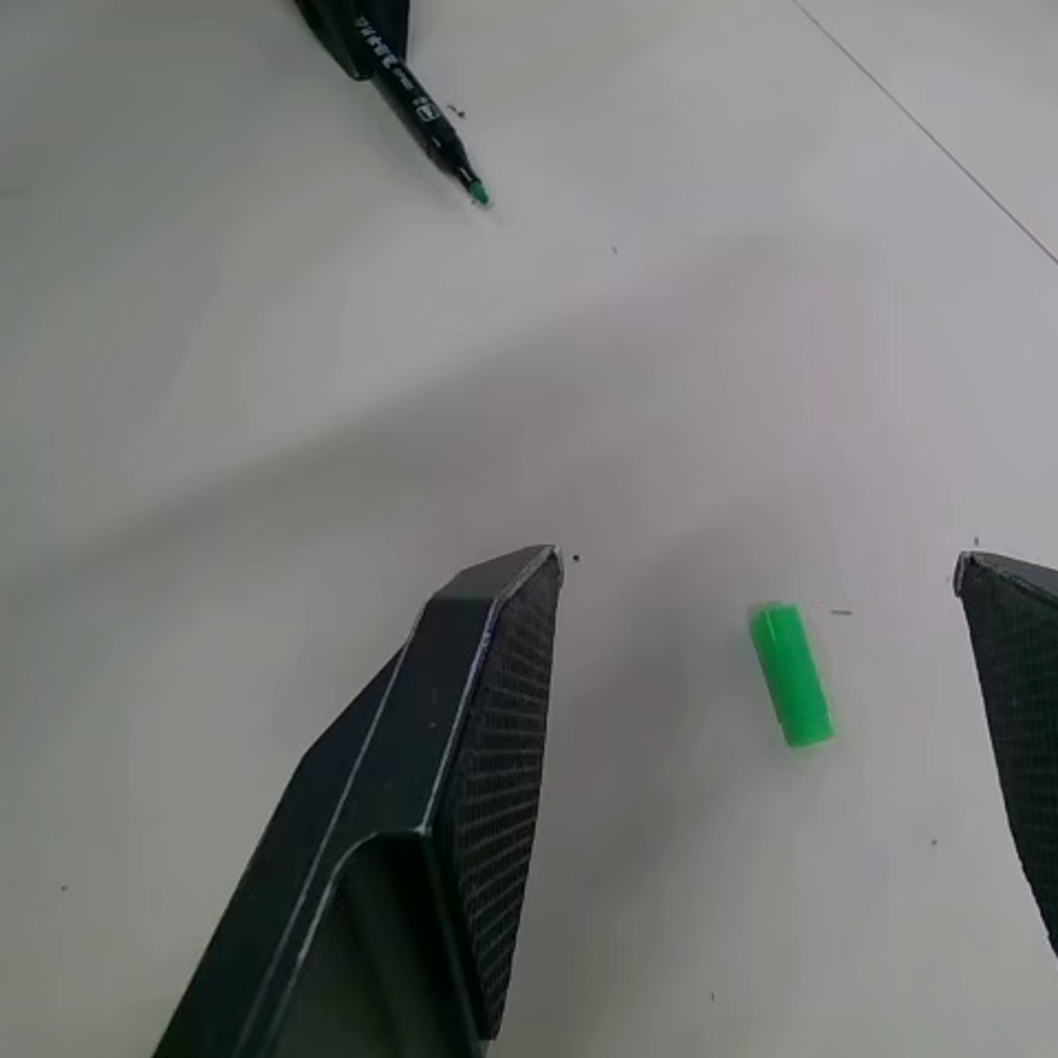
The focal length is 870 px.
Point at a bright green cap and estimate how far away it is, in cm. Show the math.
Location: (779, 629)
Edge pixels: (770, 605), (811, 744)
Size in the image = √((811 − 770)² + (744 − 605)²) = 145 px
Physical size ≈ 3.3 cm
Depth = focal length × physical size ÷ size in the image = 870 × 3.3 ÷ 145 = 19.8 cm
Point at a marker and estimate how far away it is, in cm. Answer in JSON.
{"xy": [426, 120], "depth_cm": 23.9}
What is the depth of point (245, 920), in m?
0.055
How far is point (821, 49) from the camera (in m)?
0.318
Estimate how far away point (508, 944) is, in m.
0.074
